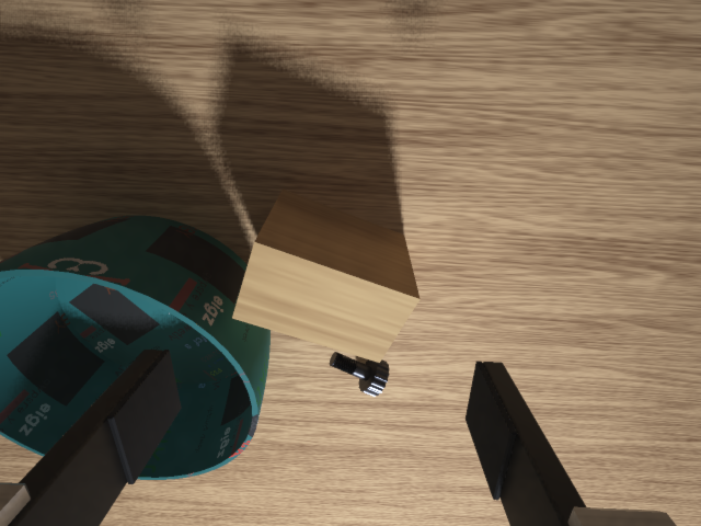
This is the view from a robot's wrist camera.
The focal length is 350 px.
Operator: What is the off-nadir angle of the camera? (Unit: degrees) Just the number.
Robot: 32
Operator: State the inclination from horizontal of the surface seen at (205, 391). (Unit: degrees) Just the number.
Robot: 79
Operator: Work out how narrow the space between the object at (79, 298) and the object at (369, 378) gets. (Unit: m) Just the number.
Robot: 0.039
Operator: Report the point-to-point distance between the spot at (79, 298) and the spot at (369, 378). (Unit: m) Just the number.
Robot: 0.184
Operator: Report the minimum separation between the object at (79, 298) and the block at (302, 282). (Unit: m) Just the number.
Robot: 0.006
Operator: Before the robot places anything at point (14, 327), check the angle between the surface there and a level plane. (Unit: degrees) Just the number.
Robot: 83
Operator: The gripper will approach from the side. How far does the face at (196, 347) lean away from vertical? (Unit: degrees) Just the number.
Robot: 90
